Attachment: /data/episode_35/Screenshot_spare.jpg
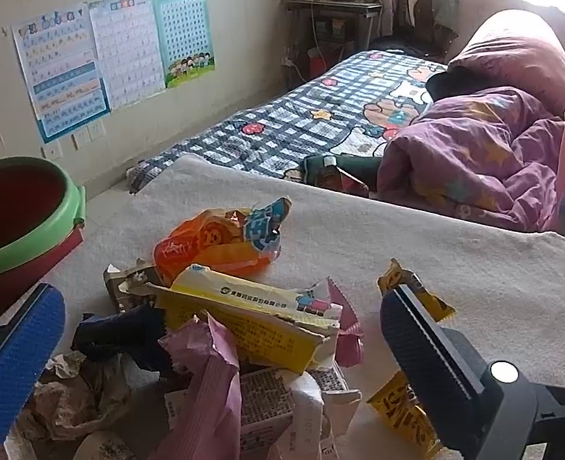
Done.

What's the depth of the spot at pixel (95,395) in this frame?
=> about 23.4 centimeters
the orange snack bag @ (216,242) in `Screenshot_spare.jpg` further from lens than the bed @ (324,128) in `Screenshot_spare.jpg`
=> no
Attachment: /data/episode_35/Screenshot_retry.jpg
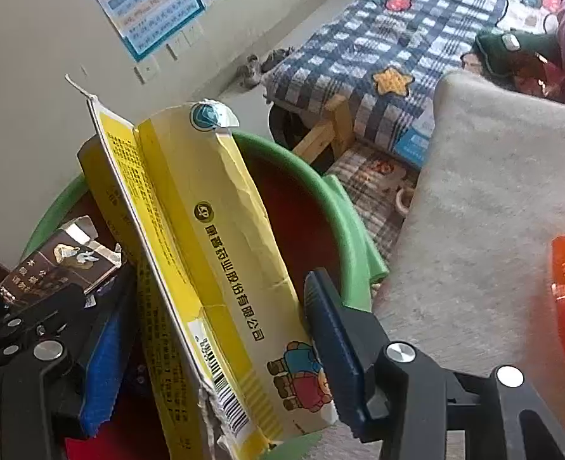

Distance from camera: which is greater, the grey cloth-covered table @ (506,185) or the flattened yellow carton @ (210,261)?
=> the grey cloth-covered table
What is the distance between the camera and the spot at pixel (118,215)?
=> about 10.5 centimeters
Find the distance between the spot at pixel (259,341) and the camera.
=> about 10.6 centimeters
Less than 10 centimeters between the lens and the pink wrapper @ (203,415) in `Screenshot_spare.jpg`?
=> no
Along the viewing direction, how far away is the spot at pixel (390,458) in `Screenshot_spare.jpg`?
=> about 23.1 centimeters
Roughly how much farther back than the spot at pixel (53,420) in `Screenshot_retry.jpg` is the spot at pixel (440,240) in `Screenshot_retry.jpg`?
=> about 16.6 centimeters
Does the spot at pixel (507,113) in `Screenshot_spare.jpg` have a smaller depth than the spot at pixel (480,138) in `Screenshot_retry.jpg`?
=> no
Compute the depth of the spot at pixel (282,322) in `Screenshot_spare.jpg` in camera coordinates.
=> about 20.9 centimeters
